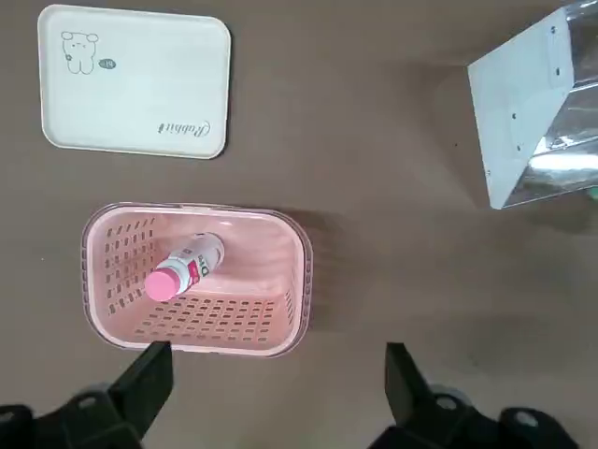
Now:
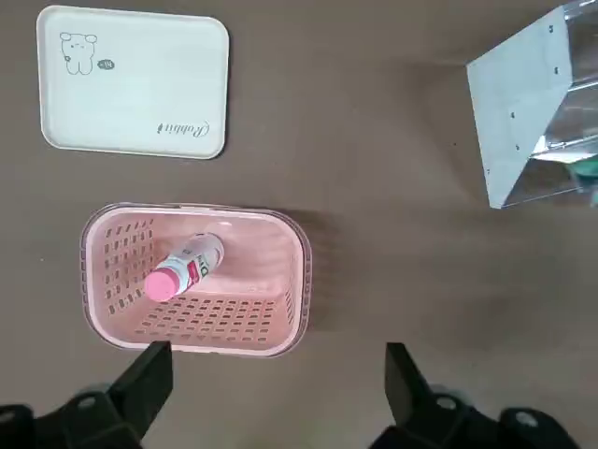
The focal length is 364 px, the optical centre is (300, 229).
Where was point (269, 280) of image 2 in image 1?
[269, 280]
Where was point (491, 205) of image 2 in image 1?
[492, 206]
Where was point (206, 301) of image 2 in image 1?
[207, 301]
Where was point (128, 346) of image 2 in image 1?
[128, 346]
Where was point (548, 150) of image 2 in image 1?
[550, 151]
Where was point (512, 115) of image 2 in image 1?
[513, 116]
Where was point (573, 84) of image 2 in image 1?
[575, 85]
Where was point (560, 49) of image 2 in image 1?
[562, 50]
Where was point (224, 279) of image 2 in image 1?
[225, 279]
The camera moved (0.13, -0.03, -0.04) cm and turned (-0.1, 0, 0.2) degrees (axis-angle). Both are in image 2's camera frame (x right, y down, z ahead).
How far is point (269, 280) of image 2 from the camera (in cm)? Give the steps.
Same point in image 1: (269, 280)
Lens distortion: small
Without the rotation = (269, 280) rotated by (0.1, 0, -0.2) degrees = (269, 279)
Parallax in y = 279 − 280 = -1 px, too small to triangulate
Depth by eye ≈ 64.3 cm
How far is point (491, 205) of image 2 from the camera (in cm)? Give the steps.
Same point in image 1: (492, 206)
Lens distortion: small
Without the rotation = (492, 206) rotated by (0.1, 0, -0.2) degrees = (492, 205)
Parallax in x = 492 − 491 = 1 px, too small to triangulate
Depth by eye ≈ 61.4 cm
